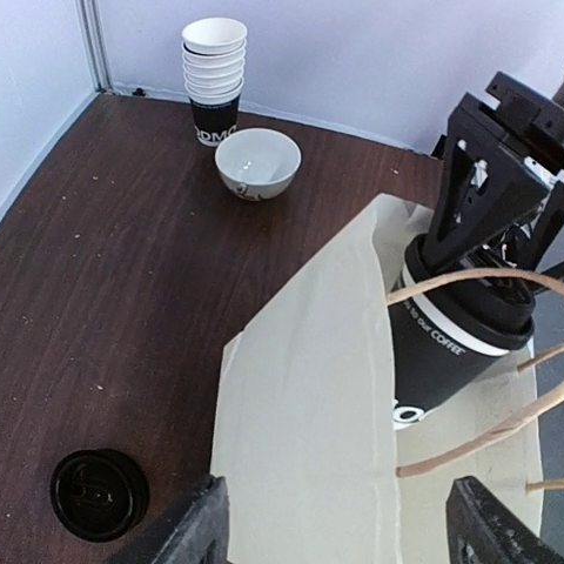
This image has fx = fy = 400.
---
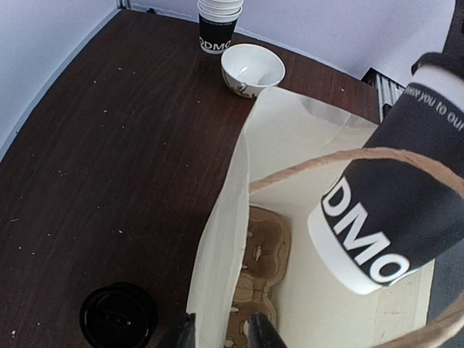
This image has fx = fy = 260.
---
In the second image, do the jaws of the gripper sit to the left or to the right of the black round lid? Right.
